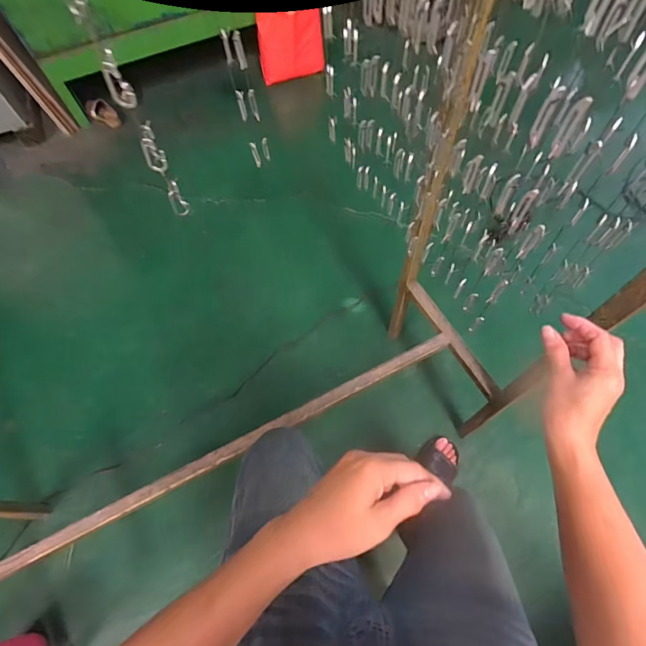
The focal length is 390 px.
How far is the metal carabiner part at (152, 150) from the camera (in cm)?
37.3
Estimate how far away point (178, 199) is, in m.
0.430
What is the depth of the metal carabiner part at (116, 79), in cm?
31.5
